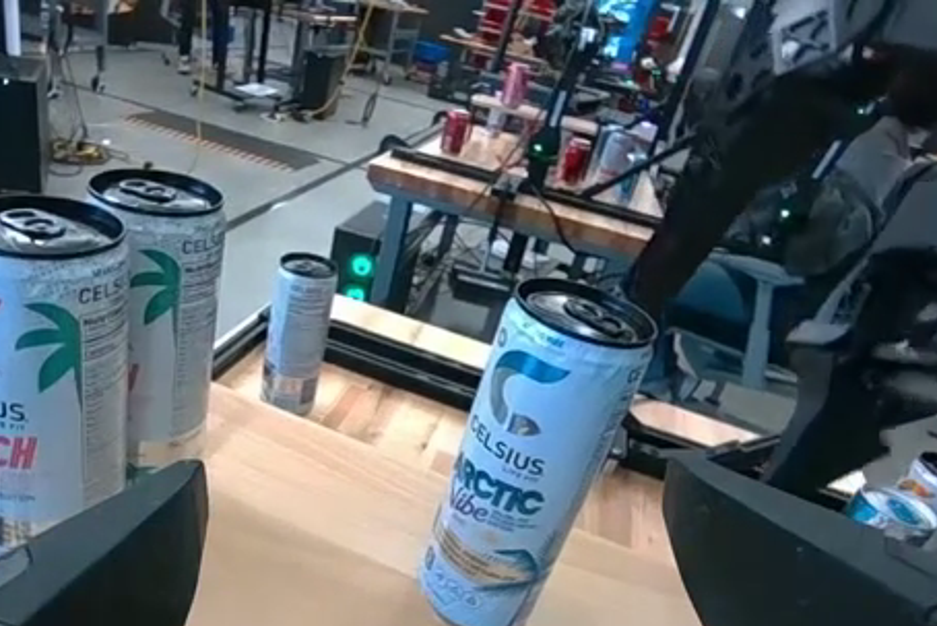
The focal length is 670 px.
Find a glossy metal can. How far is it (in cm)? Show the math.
Location: (525, 459)
Endpoints: (462, 435), (593, 479)
Span in the image = sqrt((593 - 462)^2 + (479 - 435)^2) = 138 px
Real span ≈ 5.4 cm
Distance from the camera = focal length * real span / span in the image = 670 * 5.4 / 138 = 26.2 cm
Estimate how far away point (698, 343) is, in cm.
210.2
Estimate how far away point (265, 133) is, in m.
5.08
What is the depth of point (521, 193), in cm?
175.3
